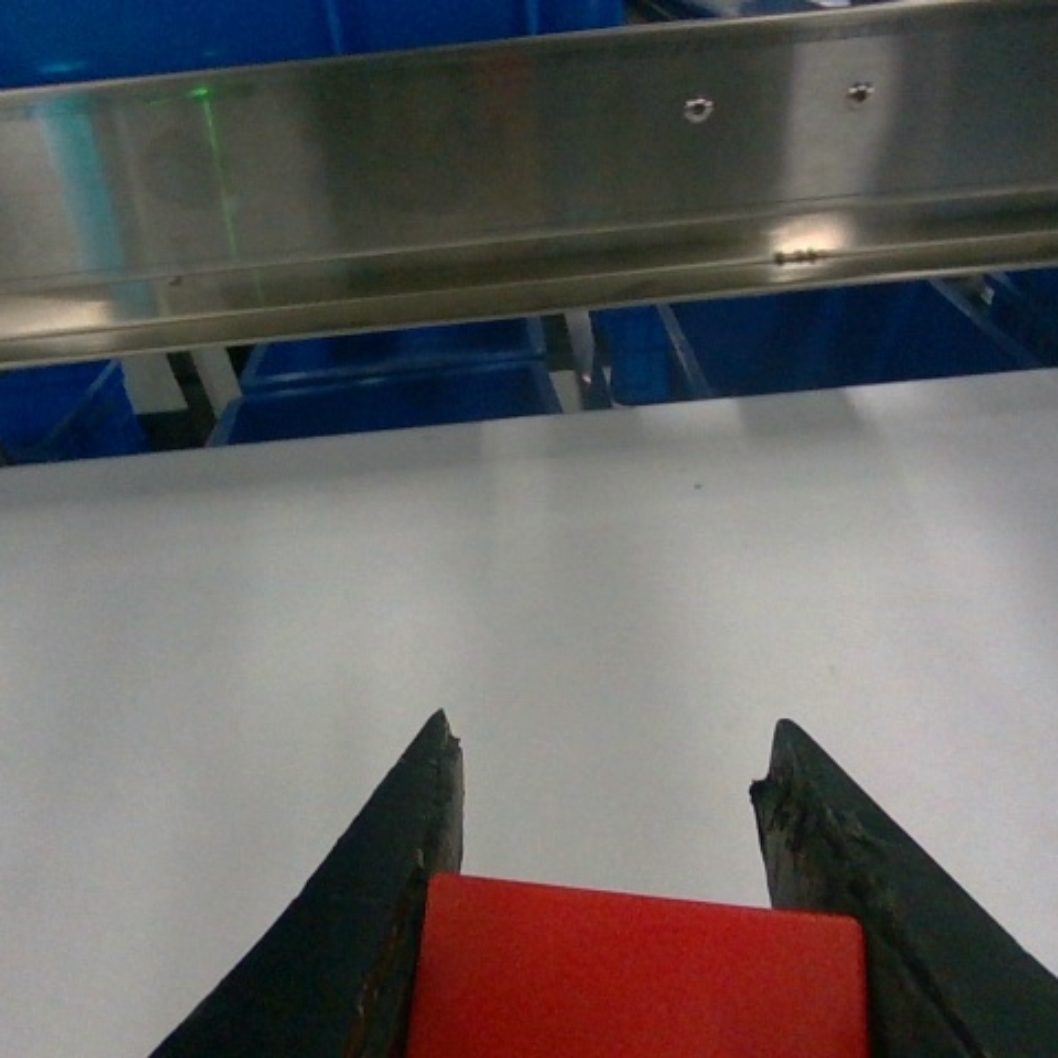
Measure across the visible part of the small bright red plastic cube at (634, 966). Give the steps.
True span ≈ 3.4 cm
Edges: (419, 966), (865, 966)
Span in pixels = 865 - 419 = 446 px
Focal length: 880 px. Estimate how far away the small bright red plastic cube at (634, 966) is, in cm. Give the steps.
Distance = focal length × true span / span in pixels = 880 × 3.4 / 446 = 6.7 cm
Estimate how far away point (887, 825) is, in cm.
8.0
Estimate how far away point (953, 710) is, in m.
0.325
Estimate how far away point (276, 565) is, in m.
0.398
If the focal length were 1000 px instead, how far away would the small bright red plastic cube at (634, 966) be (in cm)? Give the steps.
Distance = focal length × true span / span in pixels = 1000 × 3.4 / 446 = 7.6 cm
